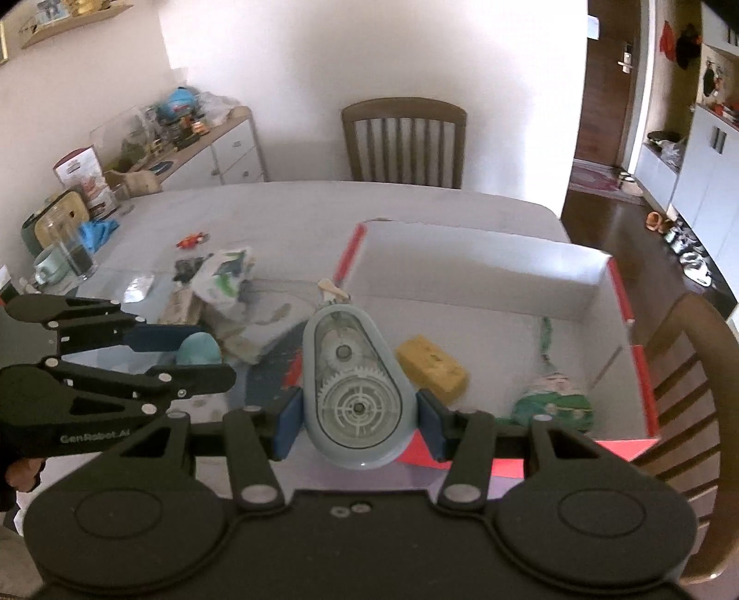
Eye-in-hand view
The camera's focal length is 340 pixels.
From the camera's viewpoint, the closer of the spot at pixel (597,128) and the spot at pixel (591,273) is the spot at pixel (591,273).
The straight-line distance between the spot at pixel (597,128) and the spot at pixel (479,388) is 291 cm.
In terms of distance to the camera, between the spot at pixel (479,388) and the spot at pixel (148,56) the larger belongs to the spot at pixel (148,56).
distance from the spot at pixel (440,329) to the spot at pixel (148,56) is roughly 150 cm
